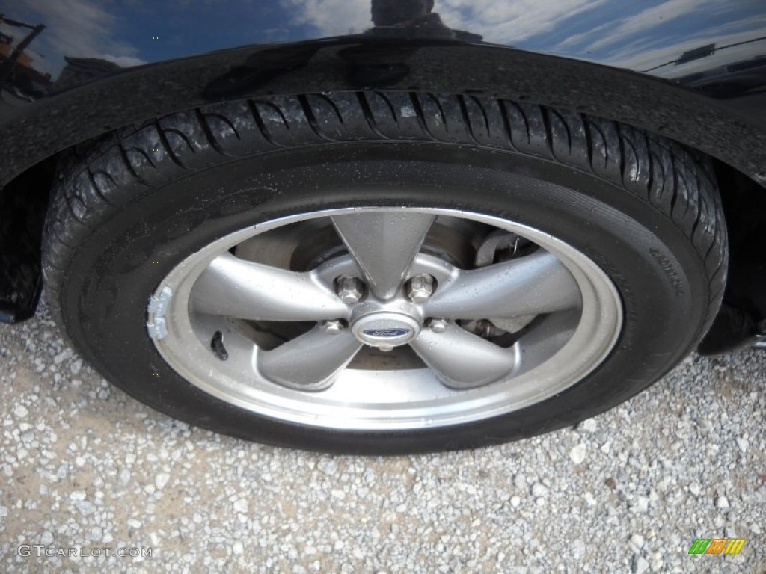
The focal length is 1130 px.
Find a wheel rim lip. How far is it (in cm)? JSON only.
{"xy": [397, 413], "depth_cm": 124.6}
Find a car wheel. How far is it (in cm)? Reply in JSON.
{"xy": [384, 266], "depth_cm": 106.7}
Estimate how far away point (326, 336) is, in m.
1.186
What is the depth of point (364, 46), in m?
0.849
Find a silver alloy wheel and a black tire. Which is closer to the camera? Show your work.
Silver alloy wheel: pixel (385, 318), depth ≈ 112.9 cm
Black tire: pixel (383, 165), depth ≈ 92.7 cm
Depths: 92.7 < 112.9
Closer: black tire
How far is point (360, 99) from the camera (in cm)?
89.3
